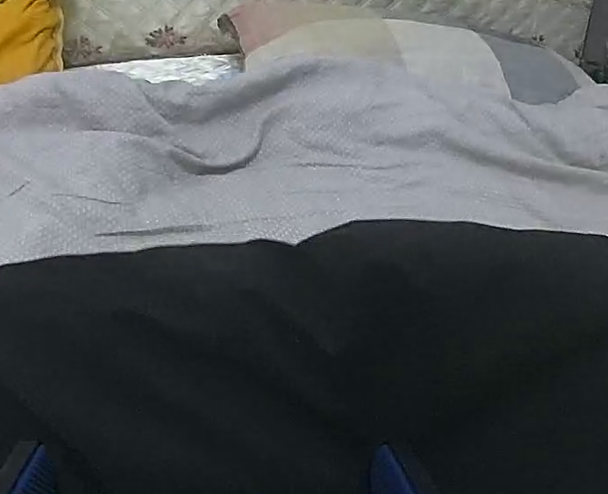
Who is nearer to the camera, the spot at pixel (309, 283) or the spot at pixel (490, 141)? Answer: spot at pixel (309, 283)
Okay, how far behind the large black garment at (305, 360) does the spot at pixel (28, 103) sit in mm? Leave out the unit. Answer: 354
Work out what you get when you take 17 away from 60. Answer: It's 43.
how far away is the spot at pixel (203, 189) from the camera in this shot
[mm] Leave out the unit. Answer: 516
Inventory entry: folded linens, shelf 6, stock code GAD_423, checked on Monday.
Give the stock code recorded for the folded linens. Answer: The stock code is GAD_423.
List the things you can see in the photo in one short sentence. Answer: I can see a large black cloth, a pale grey dotted sheet, a multicoloured pillow, something yellow and a patterned mattress or backing.
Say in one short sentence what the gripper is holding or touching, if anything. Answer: The gripper doesn't appear to be holding anything, though its blue tips are over the black cloth and may be touching it.
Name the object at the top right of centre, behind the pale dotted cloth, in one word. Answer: Pillow.
